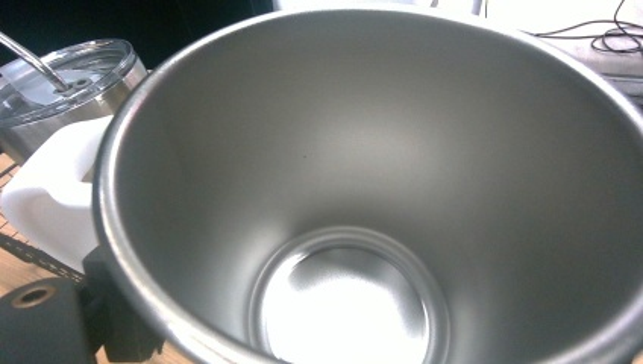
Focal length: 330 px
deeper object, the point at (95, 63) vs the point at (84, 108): The point at (95, 63)
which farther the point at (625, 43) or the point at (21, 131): The point at (625, 43)
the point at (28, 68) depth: 19 centimetres
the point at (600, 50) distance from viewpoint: 159 centimetres
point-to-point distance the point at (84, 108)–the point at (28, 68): 6 centimetres
